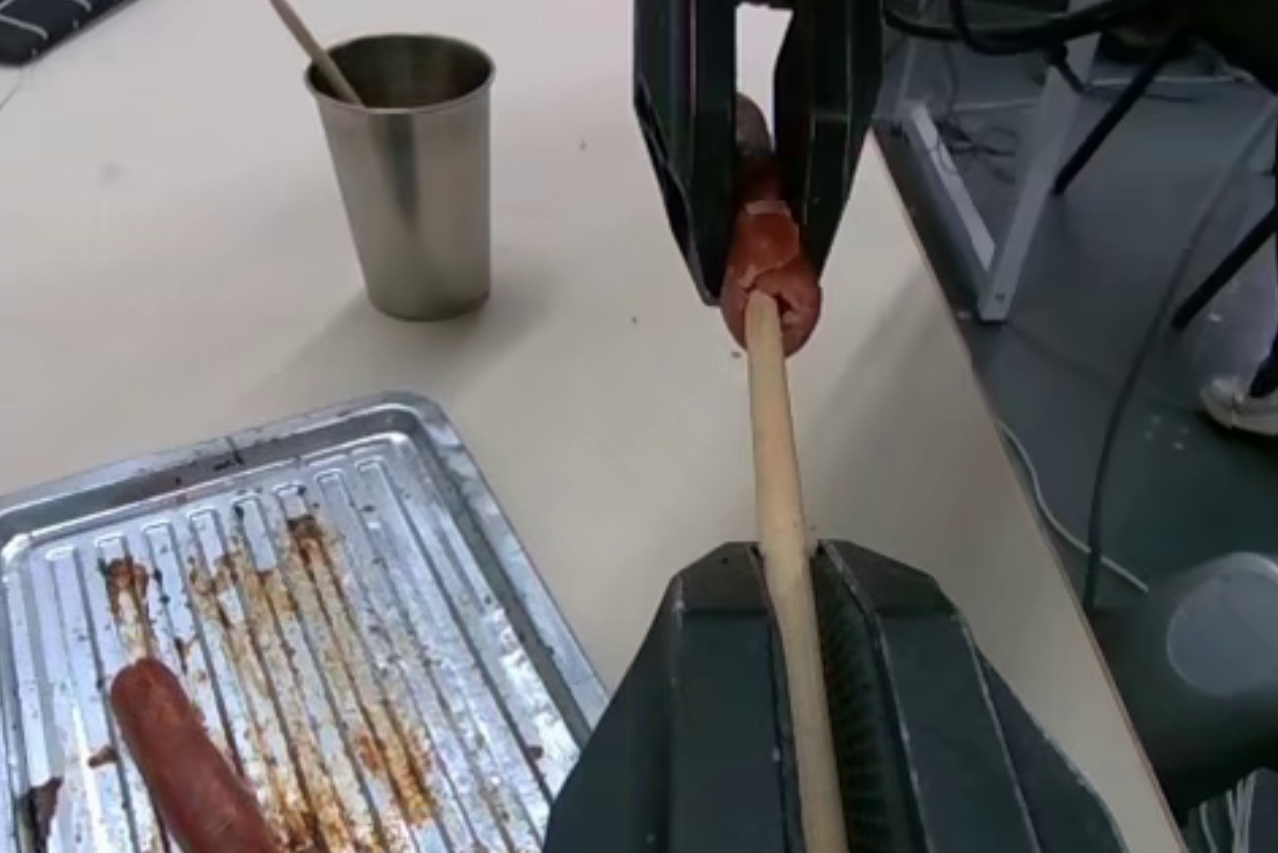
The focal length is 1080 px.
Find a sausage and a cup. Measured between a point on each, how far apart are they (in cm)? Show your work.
Sausage: pixel (204, 800), depth ≈ 24.0 cm
Cup: pixel (407, 150), depth ≈ 36.8 cm
Offset in the image plane ≈ 19.0 cm
Depth offset = 36.8 - 24.0 = 12.8 cm
Straight-line distance = √(offset in the image plane² + depth offset²) = √(19.0² + 12.8²) = 22.9 cm
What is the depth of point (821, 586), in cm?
8.9
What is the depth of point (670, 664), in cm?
7.2
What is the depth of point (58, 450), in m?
0.346
